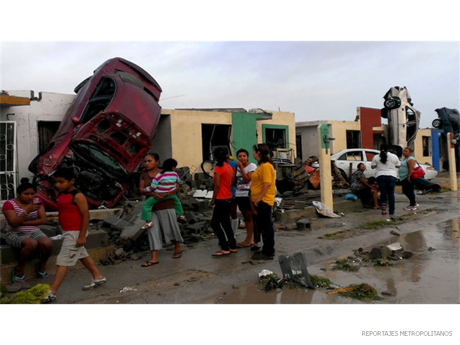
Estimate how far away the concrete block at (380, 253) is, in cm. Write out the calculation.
Edges: (369, 254), (391, 251)
Physical size ≈ 31.5 cm
Size in pixels = sqrt((391 - 369)^2 + (254 - 251)^2) = 22 px
Focal length ≈ 400 px
Depth = focal length * physical size / size in pixels = 400 * 31.5 / 22 = 572.7 cm
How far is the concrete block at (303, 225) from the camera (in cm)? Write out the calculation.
Edges: (295, 223), (311, 223)
Physical size ≈ 31.8 cm
Size in pixels = 311 - 295 = 16 px
Depth = focal length * physical size / size in pixels = 400 * 31.8 / 16 = 795.0 cm
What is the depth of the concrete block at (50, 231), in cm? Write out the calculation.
Edges: (41, 229), (61, 232)
Physical size ≈ 29.1 cm
Size in pixels = sqrt((61 - 41)^2 + (232 - 229)^2) = 20 px
Depth = focal length * physical size / size in pixels = 400 * 29.1 / 20 = 582.0 cm
